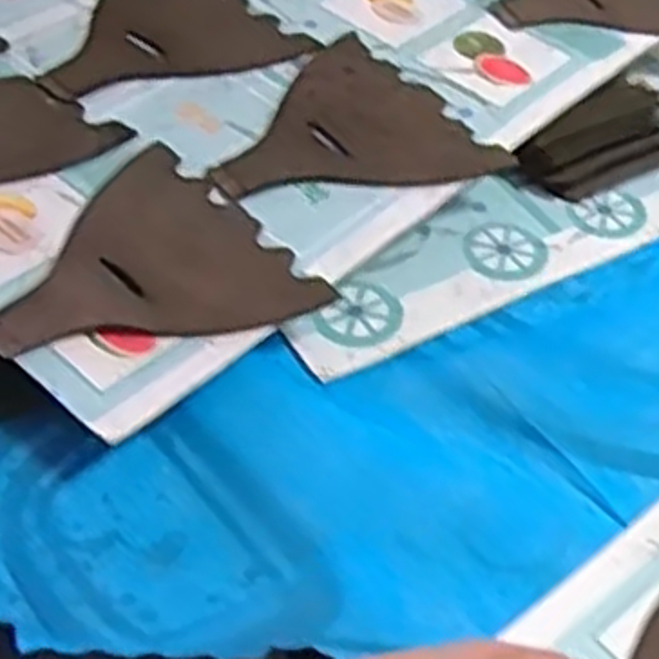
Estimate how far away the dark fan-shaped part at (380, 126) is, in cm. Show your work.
Edge pixels: (209, 177), (513, 155)
Actual size ≈ 14.8 cm
Size in the image = √((513 − 209)² + (177 − 155)²) = 305 px
Focal length ≈ 1150 px
Distance = focal length × actual size ÷ size in the image = 1150 × 14.8 ÷ 305 = 55.8 cm
